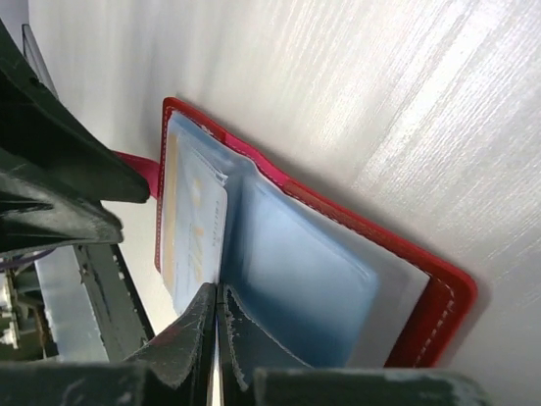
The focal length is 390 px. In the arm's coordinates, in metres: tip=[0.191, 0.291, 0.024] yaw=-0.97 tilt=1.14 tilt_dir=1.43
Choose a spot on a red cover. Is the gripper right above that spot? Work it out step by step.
Red cover: at (450, 293)
Where the gripper would land: (251, 283)
Error right in the picture ≈ 0.079 m
Error up in the picture ≈ 0.022 m (measured parallel to the ground, though from here the point appears below the landing spot)
Picture right, in the arm's axes = (cos(yaw), sin(yaw)) = (cos(-0.97), sin(-0.97)) = (0.565, -0.825)
Picture up, in the arm's axes = (-sin(yaw), cos(yaw)) = (0.825, 0.565)
Move = error right × picture right + error up × picture up = 0.079 × (0.565, -0.825) + 0.022 × (0.825, 0.565) = (0.063, -0.053) m
New position = tip + move = (0.191, 0.291) + (0.063, -0.053) = (0.254, 0.238) m
Distance to move = √(0.063² + (-0.053)²) = 0.082 m
Lined up (within 0.02 m)? 0.082 ≥ 0.02, so no
